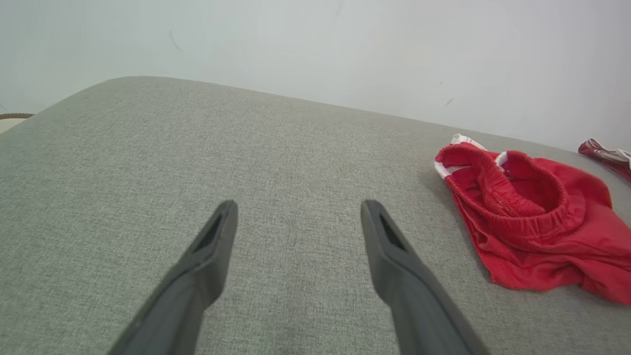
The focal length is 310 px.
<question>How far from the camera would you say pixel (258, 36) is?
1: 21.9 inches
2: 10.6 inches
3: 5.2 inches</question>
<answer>1: 21.9 inches</answer>
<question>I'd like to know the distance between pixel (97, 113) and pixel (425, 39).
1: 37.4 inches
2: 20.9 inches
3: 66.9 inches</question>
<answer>2: 20.9 inches</answer>
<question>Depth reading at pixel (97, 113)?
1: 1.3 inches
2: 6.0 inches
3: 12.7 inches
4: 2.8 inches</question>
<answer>3: 12.7 inches</answer>
